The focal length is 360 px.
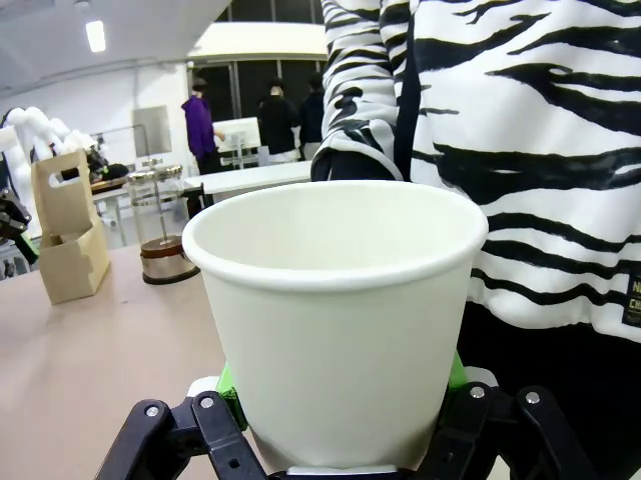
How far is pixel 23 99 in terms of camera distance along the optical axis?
4.273 m

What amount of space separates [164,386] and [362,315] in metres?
0.289

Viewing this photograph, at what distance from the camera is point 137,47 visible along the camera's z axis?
422.3 cm

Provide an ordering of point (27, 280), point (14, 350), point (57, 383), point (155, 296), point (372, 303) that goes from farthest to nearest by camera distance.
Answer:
1. point (27, 280)
2. point (155, 296)
3. point (14, 350)
4. point (57, 383)
5. point (372, 303)

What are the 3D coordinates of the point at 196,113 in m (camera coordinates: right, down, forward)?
(-1.400, -1.521, 3.757)

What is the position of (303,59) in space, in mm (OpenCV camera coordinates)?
(-334, -3689, 6462)

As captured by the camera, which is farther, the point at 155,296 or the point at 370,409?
the point at 155,296

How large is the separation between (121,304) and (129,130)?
6153 millimetres

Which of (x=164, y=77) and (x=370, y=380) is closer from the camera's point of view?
(x=370, y=380)

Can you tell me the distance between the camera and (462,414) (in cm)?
8.3

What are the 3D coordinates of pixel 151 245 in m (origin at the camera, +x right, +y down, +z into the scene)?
(-0.258, -0.004, 0.516)

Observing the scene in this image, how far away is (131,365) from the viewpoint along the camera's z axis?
1.047 feet

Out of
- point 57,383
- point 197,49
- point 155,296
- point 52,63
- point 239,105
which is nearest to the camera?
point 57,383

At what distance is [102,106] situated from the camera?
5.066 metres

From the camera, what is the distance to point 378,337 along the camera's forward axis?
0.069 meters

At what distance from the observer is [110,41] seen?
3.622 meters

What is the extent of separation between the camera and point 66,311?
0.439 m

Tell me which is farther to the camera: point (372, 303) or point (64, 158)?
point (64, 158)

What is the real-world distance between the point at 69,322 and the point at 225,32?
6.512 meters

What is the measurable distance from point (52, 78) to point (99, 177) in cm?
458.4

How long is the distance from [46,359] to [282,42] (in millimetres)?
6893

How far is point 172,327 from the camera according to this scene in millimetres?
388

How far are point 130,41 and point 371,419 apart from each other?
5.371 meters
